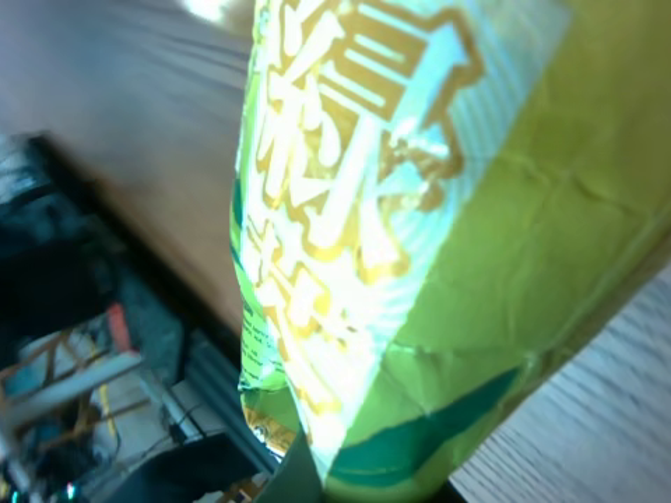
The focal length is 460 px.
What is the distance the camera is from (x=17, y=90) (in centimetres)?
39.8

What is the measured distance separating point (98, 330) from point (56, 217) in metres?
0.086

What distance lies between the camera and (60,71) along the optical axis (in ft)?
1.106

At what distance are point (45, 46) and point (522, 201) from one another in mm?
394

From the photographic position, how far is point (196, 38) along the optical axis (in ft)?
0.766

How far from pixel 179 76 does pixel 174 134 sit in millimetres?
35

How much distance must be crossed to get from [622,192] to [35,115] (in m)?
0.451

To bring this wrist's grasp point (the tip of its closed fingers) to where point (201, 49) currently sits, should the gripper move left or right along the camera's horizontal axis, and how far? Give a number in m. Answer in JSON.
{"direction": "left", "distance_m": 0.073}

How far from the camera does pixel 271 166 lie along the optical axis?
7.9 cm

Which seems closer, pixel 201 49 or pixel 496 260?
pixel 496 260

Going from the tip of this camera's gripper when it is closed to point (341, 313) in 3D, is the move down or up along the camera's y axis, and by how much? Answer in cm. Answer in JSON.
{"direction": "up", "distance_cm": 2.5}

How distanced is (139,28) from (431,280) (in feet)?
0.882

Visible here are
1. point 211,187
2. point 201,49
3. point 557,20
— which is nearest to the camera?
point 557,20

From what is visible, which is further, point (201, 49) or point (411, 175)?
point (201, 49)

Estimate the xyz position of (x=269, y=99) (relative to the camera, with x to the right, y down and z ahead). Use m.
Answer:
(-0.011, -0.026, 0.079)

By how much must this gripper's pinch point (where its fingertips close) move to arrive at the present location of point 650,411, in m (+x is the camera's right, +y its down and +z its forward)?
(0.102, 0.020, 0.052)

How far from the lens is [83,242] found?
316 mm

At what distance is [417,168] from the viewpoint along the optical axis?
0.210ft

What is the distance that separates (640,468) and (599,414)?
0.075 ft

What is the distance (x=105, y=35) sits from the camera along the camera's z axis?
28.6cm

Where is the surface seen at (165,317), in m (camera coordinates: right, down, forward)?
(-0.110, 0.043, 0.302)

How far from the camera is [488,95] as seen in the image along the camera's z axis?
6.1 cm

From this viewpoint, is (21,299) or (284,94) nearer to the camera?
(284,94)

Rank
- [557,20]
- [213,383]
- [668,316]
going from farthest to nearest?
[213,383] > [668,316] > [557,20]

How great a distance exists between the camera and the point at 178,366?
0.996 feet

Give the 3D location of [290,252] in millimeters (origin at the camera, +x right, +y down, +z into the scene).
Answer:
(-7, 0, 76)

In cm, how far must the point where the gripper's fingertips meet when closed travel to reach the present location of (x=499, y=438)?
12.5
